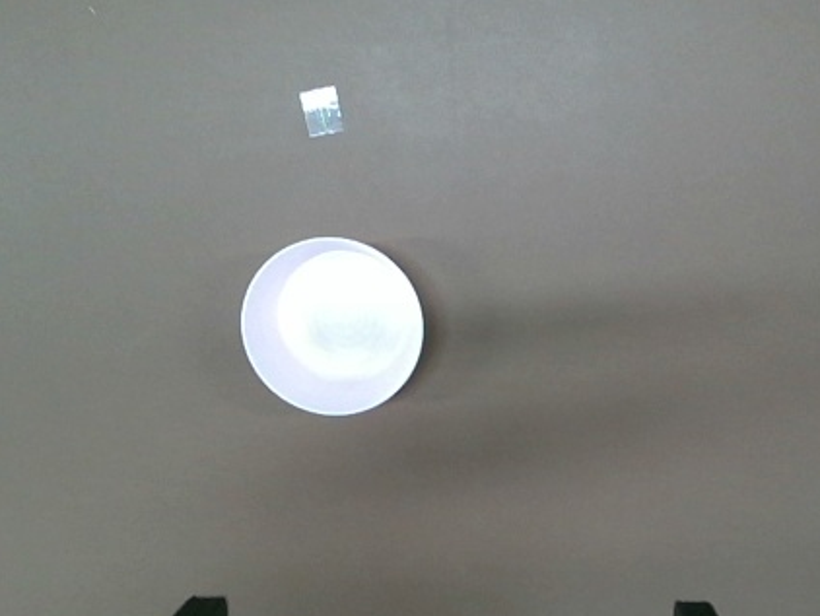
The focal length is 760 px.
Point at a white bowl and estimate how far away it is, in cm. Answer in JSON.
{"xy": [333, 311], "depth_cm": 52.9}
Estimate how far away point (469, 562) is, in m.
0.577
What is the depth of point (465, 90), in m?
0.501
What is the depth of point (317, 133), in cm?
50.6
